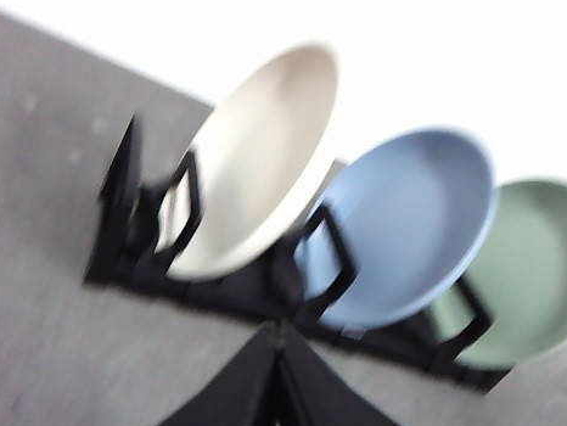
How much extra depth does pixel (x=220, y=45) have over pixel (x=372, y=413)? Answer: 0.633 m
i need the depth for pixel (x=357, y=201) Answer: 0.534 m
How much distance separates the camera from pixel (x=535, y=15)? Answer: 0.776 m
